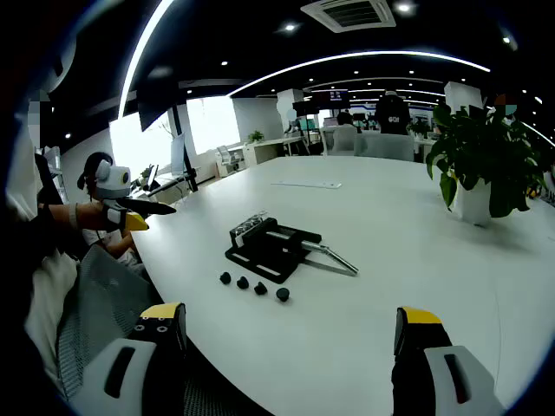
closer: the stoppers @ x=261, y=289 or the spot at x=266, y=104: the stoppers @ x=261, y=289
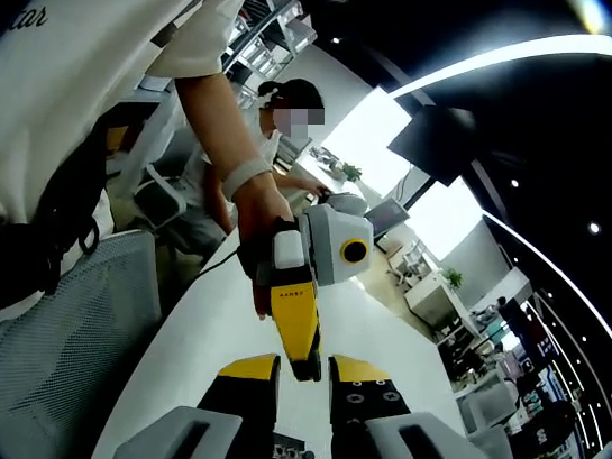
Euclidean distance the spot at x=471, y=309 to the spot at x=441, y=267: 1.6 m
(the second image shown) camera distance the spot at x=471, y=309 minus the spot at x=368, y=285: 1.5 m
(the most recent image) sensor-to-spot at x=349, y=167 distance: 3.3 m
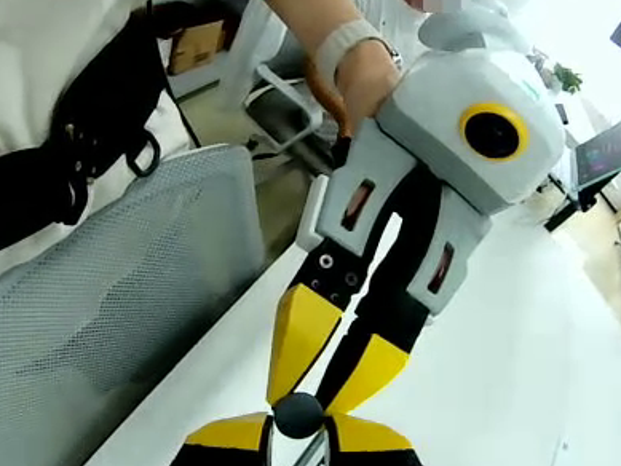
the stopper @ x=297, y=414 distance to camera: 0.1 m
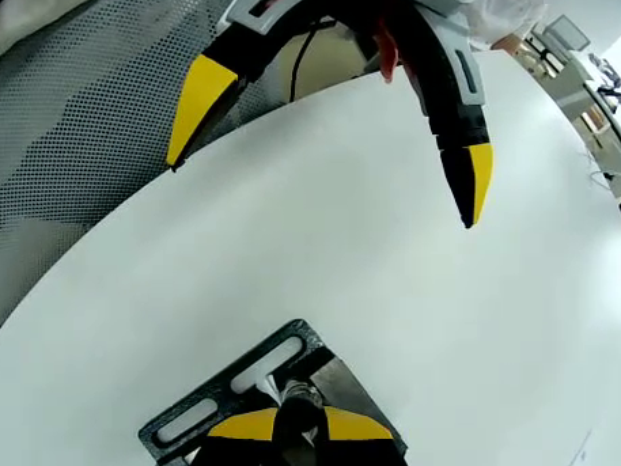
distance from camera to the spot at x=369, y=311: 0.2 m
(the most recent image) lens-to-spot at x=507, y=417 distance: 0.2 m
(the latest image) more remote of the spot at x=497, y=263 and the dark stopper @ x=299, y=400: the spot at x=497, y=263
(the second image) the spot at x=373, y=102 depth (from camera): 4.0 m
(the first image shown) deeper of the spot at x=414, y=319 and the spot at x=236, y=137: the spot at x=236, y=137
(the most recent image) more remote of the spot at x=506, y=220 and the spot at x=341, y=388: the spot at x=506, y=220
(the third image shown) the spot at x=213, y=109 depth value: 1.5 m
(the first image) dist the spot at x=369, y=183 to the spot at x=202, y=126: 5.1 m
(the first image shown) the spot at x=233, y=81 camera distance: 3.8 m
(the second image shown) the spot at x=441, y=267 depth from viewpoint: 4.9 m
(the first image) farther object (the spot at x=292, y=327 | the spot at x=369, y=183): the spot at x=369, y=183
